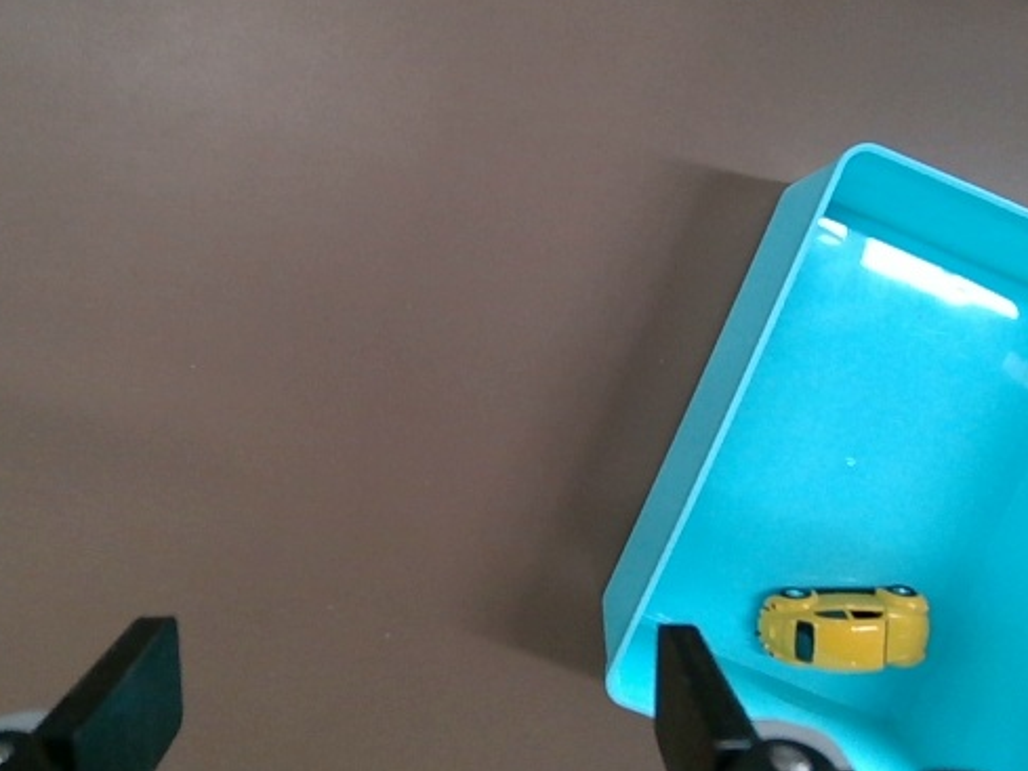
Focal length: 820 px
**What distance separates the yellow beetle car at (841, 629) from the camera? Give it in mm. Return JSON.**
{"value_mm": 499}

**What's the actual width across the yellow beetle car at (841, 629)? Give it in mm. Return JSON.**
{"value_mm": 49}

**What's the depth of the turquoise bin at (703, 450) in this frame? Give it in mm. Return JSON.**
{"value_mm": 437}

